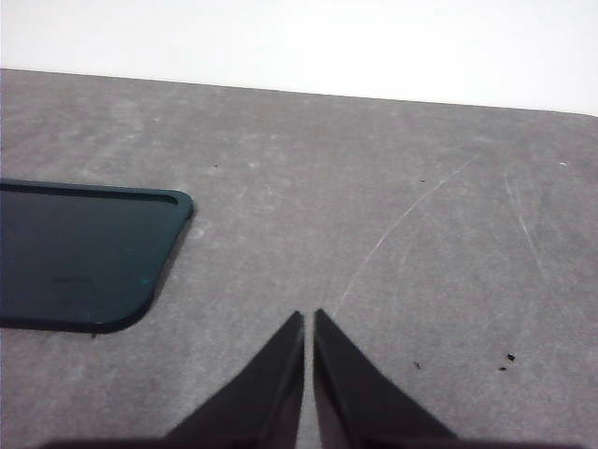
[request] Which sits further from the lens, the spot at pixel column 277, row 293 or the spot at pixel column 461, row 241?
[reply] That would be the spot at pixel column 461, row 241.
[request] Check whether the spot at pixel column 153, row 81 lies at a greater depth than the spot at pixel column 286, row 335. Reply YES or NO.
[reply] YES
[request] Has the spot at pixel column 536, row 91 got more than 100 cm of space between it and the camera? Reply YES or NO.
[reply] NO
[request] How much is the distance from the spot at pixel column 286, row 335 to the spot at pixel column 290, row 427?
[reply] Approximately 2.1 cm.
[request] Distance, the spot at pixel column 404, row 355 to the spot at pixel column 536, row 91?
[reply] The distance is about 58.6 cm.
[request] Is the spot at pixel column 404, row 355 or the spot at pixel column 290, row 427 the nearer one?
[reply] Looks like the spot at pixel column 290, row 427.
